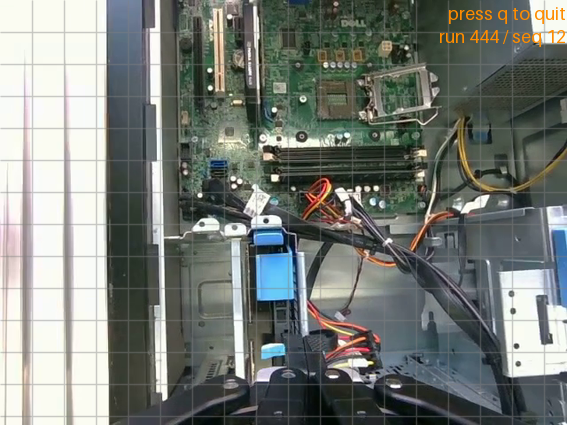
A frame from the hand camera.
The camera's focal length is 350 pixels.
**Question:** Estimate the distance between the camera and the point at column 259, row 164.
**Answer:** 345 millimeters

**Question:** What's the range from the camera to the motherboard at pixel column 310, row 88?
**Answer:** 356 millimeters

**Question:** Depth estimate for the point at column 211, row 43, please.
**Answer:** 347 millimeters

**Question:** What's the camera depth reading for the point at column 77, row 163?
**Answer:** 351 millimeters

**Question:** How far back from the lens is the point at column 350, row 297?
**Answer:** 355 millimeters

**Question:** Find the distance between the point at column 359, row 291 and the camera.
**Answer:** 360 millimeters

